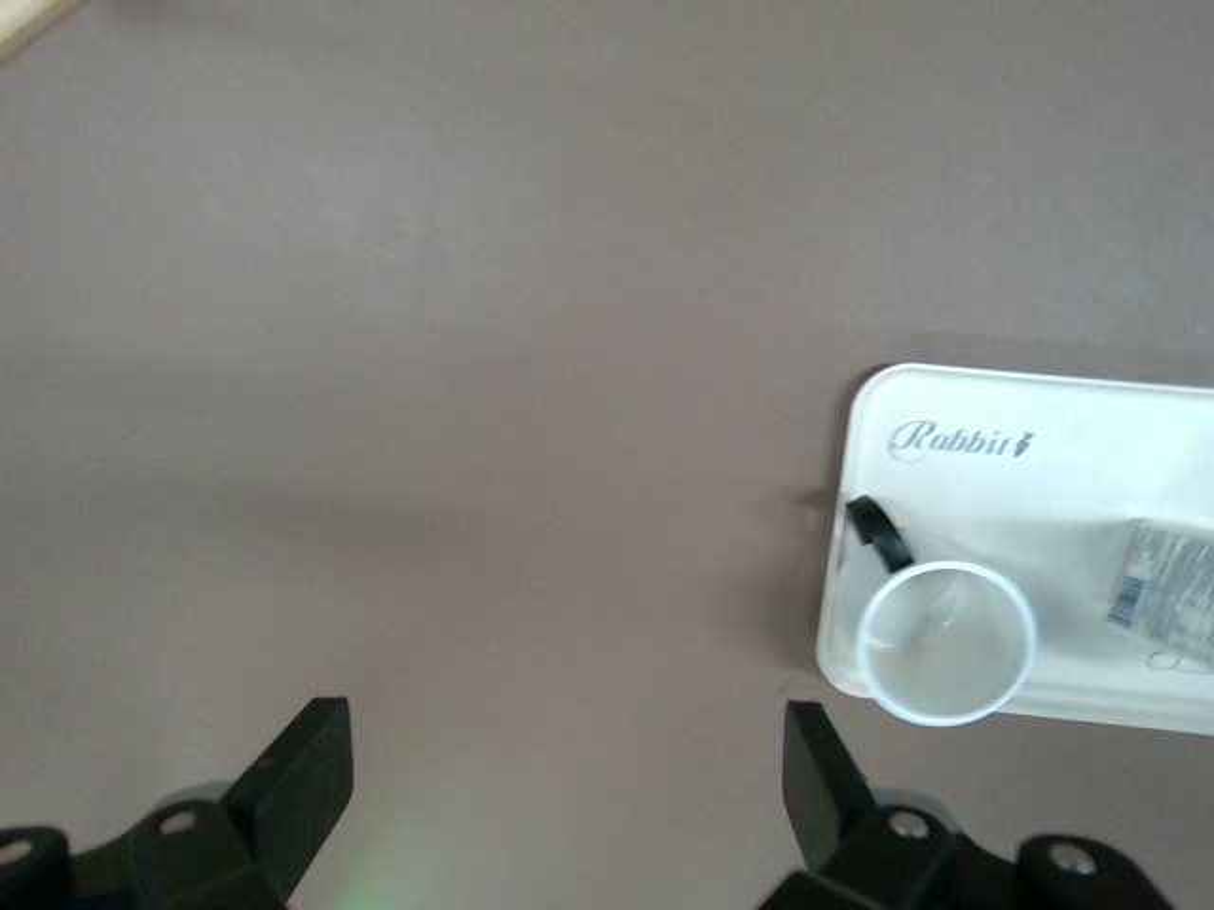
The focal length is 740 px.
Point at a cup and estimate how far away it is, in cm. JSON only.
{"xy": [941, 630], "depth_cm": 48.3}
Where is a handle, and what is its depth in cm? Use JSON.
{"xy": [869, 520], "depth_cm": 41.6}
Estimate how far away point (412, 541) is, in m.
0.502
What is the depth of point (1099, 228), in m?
0.437
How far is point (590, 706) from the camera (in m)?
0.514
